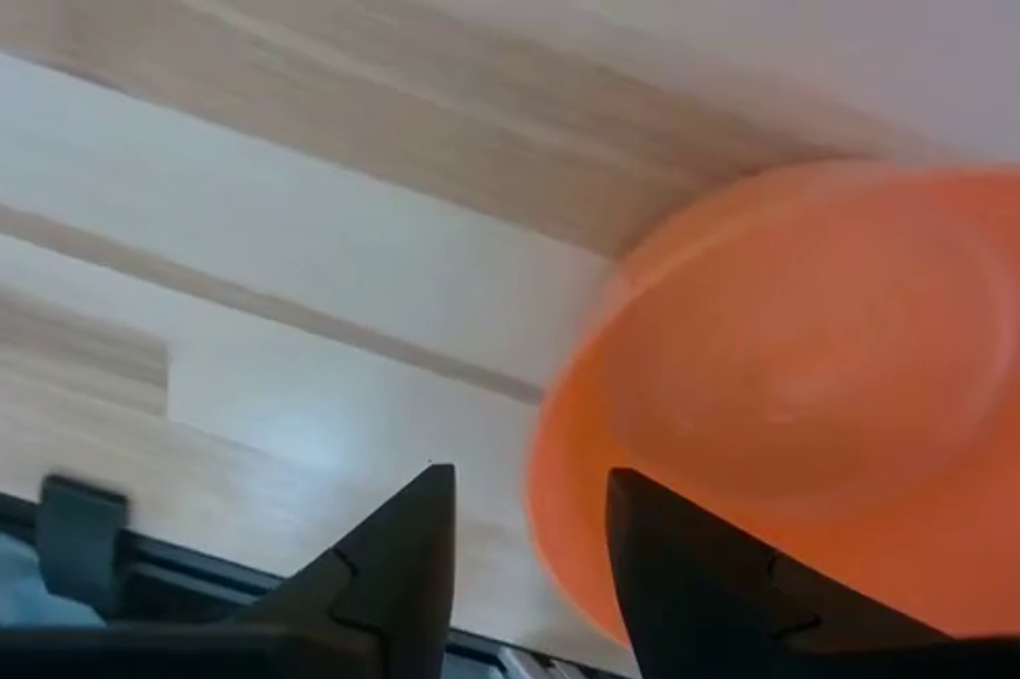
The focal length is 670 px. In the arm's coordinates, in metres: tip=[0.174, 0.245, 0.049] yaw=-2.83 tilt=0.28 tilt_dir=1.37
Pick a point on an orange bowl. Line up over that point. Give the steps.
Orange bowl: at (847, 368)
Going straight down, the gripper lands at: (543, 322)
Offset right in the picture ≈ 0.069 m
Offset up in the picture ≈ -0.005 m
Picture right, in the arm's axes = (cos(yaw), sin(yaw)) = (cos(-2.83), sin(-2.83)) = (-0.952, -0.307)
Picture up, in the arm's axes = (-sin(yaw), cos(yaw)) = (0.307, -0.952)
Move = offset right × picture right + offset up × picture up = 0.069 × (-0.952, -0.307) + (-0.005) × (0.307, -0.952) = (-0.067, -0.016) m
New position = tip + move = (0.174, 0.245) + (-0.067, -0.016) = (0.107, 0.229) m
Length of the move = √((-0.067)² + (-0.016)²) = 0.069 m
Already lined up (within 0.02 m)? 0.069 ≥ 0.02, so no
